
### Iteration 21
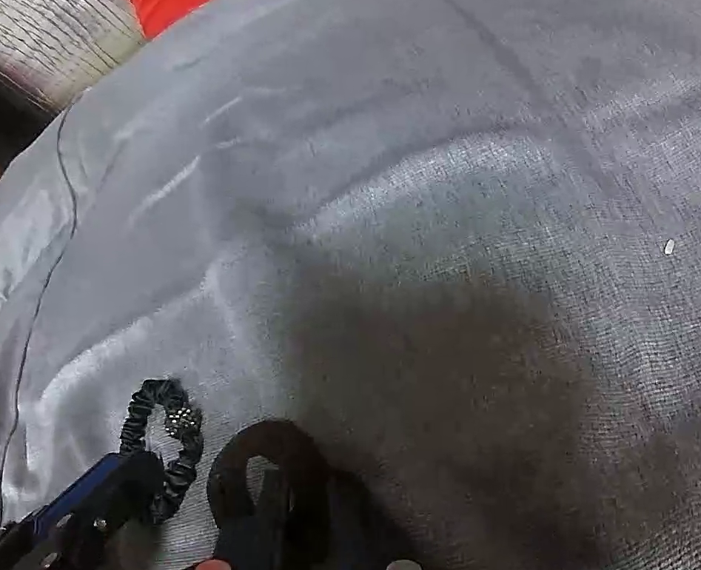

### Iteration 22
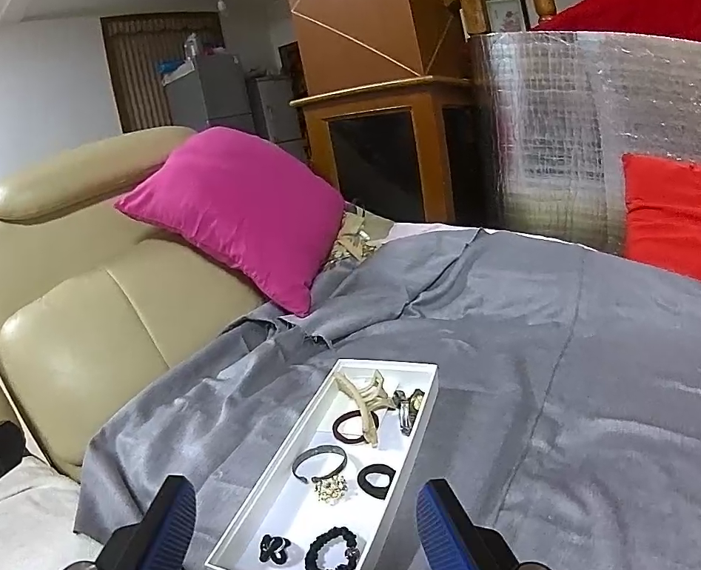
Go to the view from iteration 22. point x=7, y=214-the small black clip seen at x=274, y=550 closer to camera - The small black clip seen at x=274, y=550.
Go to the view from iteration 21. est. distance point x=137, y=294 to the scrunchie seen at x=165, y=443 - 4.2 inches.
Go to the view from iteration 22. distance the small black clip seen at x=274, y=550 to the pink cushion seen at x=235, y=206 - 22.6 inches.
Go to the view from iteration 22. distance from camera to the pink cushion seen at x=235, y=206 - 30.3 inches.
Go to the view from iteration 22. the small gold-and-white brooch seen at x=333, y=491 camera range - 16.9 inches.
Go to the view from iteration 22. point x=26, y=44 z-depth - 116.9 inches.
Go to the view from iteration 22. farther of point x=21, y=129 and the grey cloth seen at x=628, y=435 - Point x=21, y=129.
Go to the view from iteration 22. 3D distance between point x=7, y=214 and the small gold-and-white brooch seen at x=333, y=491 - 29.9 inches.
